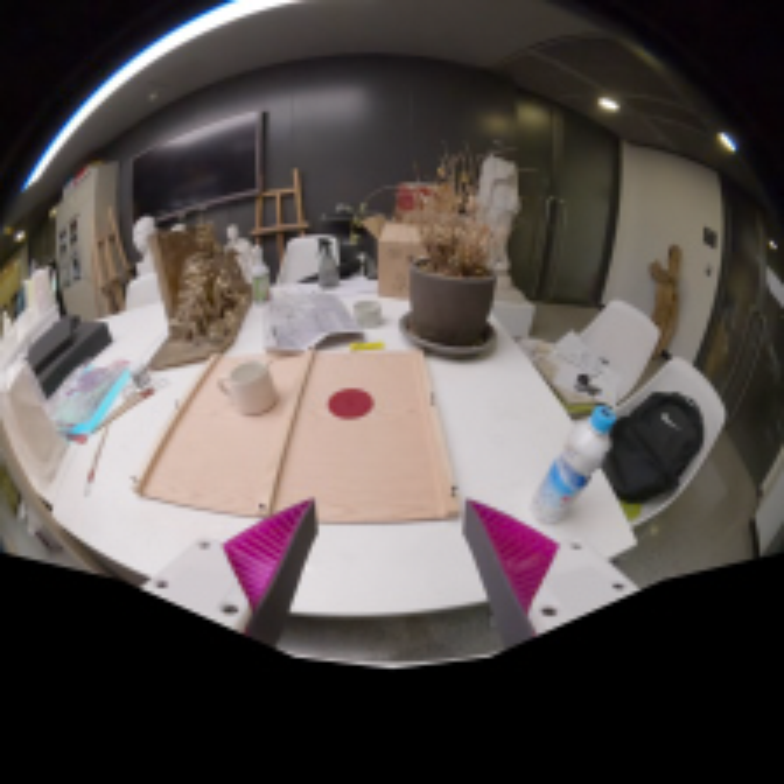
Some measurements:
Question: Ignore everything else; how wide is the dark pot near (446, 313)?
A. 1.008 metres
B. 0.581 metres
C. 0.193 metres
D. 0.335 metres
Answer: C

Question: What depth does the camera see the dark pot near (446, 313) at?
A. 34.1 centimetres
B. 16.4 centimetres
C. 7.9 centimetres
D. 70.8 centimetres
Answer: D

